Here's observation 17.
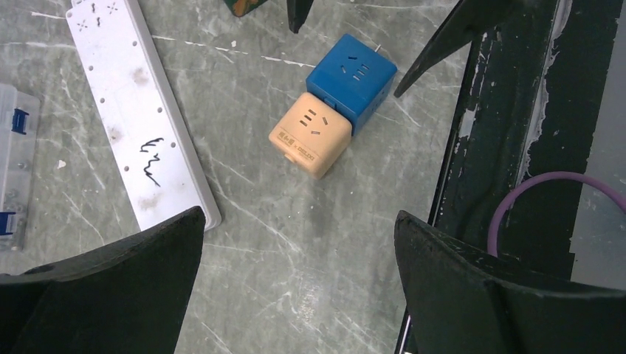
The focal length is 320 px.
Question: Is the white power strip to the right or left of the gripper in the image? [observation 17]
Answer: left

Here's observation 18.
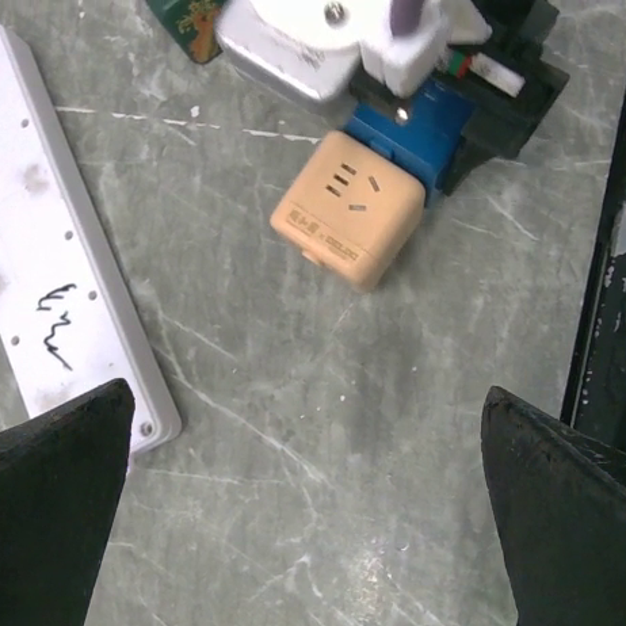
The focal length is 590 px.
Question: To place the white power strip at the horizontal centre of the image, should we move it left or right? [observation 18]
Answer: right

